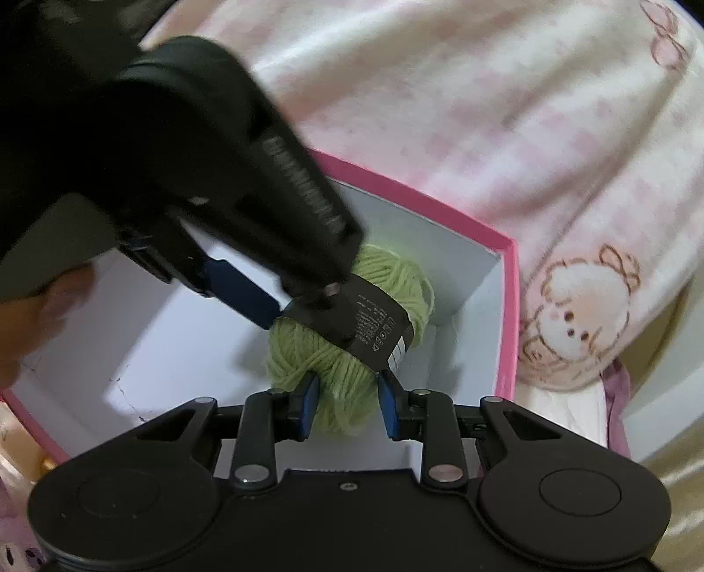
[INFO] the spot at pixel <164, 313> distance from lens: 0.222 m
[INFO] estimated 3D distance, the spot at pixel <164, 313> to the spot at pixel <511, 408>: 0.233 m
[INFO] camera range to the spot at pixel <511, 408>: 0.082 m
